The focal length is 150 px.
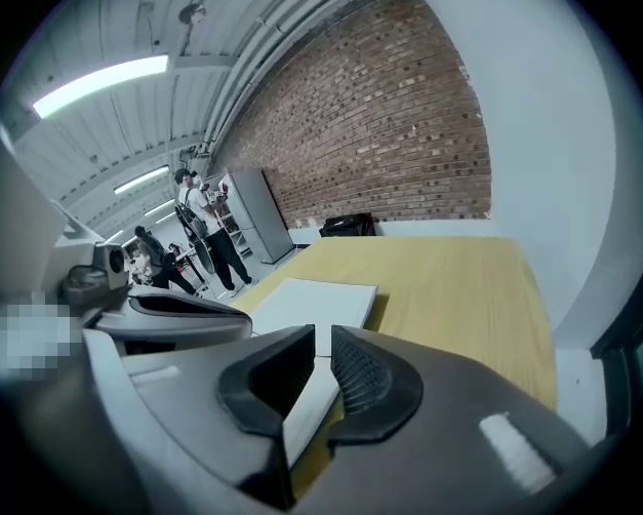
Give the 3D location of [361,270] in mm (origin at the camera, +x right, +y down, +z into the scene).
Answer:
(427, 139, 1622)

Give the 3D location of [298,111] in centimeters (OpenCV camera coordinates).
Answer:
(-111.8, -716.4, 573.3)

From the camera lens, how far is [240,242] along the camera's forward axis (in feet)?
50.67

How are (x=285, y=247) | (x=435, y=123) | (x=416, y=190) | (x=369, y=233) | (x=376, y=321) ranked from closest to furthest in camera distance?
(x=376, y=321)
(x=435, y=123)
(x=416, y=190)
(x=369, y=233)
(x=285, y=247)

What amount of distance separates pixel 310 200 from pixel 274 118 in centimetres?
536.0

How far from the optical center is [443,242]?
4.768 feet

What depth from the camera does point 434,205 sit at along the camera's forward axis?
16.192 feet

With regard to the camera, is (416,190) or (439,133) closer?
(439,133)

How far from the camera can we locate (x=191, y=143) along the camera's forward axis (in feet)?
31.39

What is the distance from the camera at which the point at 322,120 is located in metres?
5.46

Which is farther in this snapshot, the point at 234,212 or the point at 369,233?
the point at 234,212

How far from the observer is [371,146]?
16.640 feet

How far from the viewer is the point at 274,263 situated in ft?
37.40

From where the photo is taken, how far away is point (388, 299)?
117.2cm

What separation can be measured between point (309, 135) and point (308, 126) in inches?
18.03

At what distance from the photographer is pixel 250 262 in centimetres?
1365.9

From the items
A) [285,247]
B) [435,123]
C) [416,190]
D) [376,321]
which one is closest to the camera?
[376,321]

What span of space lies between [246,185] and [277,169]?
2365mm

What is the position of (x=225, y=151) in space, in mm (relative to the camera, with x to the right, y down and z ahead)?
(-9168, -9922, 11305)

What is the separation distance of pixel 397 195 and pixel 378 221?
1489 millimetres

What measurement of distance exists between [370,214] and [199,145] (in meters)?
17.48

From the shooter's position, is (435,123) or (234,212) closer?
(435,123)

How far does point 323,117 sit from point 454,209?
666.9 cm
